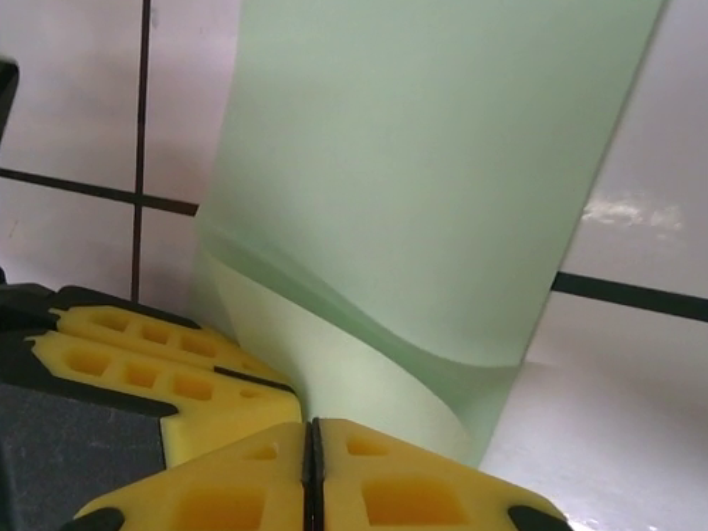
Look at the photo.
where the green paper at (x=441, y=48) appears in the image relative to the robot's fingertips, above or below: Above
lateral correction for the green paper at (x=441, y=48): Right 1.1 inches
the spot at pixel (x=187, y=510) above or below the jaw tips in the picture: Below
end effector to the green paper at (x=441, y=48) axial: 2.2 inches
